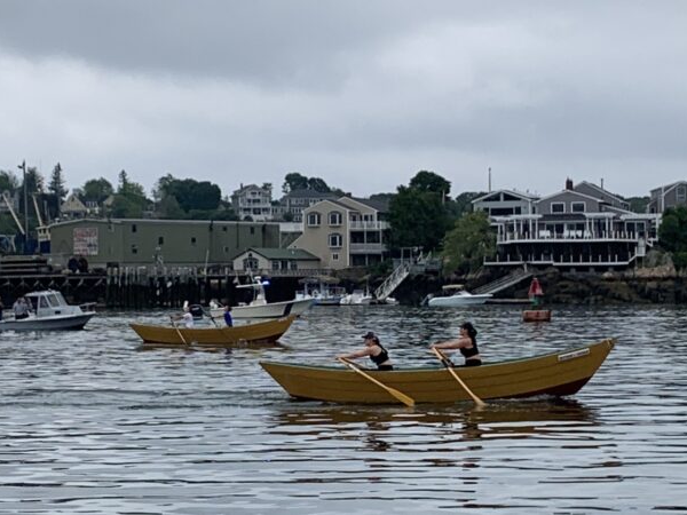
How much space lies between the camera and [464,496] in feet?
77.2

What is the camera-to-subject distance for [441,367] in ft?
116

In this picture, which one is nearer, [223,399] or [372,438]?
[372,438]

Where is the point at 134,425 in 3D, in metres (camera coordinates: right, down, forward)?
(-4.57, 3.67, 33.52)

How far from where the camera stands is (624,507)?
73.2 feet

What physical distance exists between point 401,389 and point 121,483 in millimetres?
11689

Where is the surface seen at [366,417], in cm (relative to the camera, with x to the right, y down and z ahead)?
(52, 356, 3431)

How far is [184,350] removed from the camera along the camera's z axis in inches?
2482

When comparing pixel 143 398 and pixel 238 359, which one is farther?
pixel 238 359

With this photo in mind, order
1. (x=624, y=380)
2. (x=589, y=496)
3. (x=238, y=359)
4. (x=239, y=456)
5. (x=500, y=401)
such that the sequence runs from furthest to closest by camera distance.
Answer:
(x=238, y=359), (x=624, y=380), (x=500, y=401), (x=239, y=456), (x=589, y=496)

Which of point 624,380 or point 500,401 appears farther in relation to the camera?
point 624,380

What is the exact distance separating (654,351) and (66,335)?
102 feet

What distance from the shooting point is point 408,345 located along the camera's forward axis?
66347mm

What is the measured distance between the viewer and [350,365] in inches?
1406

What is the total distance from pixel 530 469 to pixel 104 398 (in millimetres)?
16610

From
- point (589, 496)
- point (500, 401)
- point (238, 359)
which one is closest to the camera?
point (589, 496)

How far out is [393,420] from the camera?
110 ft

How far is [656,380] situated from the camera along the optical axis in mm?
44850

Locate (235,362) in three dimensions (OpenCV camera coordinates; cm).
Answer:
(-383, 371, 5429)

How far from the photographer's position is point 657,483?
2444 centimetres

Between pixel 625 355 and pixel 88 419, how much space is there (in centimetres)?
2775

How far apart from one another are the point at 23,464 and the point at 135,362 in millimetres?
28663

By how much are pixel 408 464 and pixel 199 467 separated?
12.0 feet
